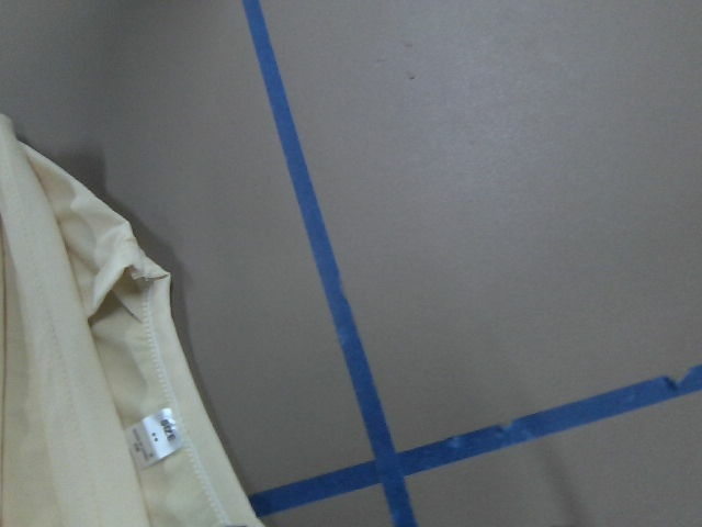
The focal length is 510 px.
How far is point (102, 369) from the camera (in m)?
0.256
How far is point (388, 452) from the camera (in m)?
0.227
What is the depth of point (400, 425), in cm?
22.9
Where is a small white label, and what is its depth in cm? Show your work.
Position in the image: (155, 438)
Endpoints: (130, 450), (177, 427)
Span in the image = √((177 − 130)² + (450 − 427)²) = 52 px
Physical span ≈ 2.6 cm
Distance from the camera = focal length × physical span / span in the image = 510 × 2.6 / 52 = 25.5 cm
